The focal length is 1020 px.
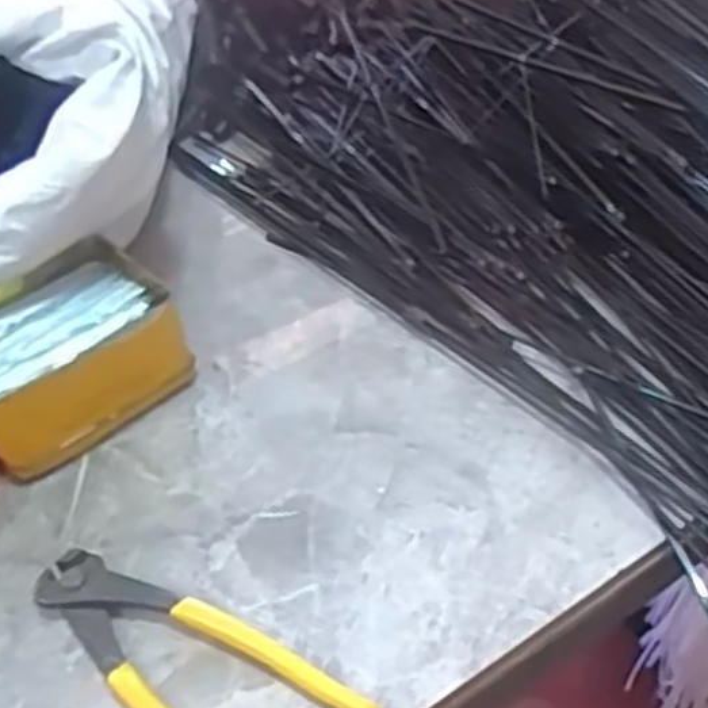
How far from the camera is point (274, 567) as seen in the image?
49.8 centimetres

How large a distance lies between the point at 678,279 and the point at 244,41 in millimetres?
368

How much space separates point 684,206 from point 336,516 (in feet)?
0.895

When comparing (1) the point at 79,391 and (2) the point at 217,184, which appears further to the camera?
(2) the point at 217,184

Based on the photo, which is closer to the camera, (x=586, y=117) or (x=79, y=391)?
(x=79, y=391)

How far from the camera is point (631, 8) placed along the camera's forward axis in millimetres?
654

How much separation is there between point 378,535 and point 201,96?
0.370 meters

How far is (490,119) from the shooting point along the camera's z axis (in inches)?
26.68

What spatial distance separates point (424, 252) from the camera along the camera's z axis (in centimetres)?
62.1

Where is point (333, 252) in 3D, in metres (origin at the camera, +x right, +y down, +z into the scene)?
(-0.009, -0.060, 0.637)

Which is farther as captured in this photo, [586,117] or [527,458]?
[586,117]

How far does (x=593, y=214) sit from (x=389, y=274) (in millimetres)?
127

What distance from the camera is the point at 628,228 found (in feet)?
1.949

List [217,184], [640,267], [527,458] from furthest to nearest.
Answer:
[217,184], [640,267], [527,458]

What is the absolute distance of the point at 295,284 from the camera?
626 mm

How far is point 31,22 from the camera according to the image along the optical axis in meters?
0.535

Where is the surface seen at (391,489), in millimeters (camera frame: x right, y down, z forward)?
(21, 70, 520)

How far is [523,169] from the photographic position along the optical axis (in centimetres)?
65.0

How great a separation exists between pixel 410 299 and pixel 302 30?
26.4cm

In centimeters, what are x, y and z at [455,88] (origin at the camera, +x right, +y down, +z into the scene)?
(7.1, -17.6, 69.8)

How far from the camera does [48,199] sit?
53.2 cm

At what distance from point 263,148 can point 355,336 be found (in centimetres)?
18.2

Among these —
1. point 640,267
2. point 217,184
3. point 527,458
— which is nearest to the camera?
point 527,458
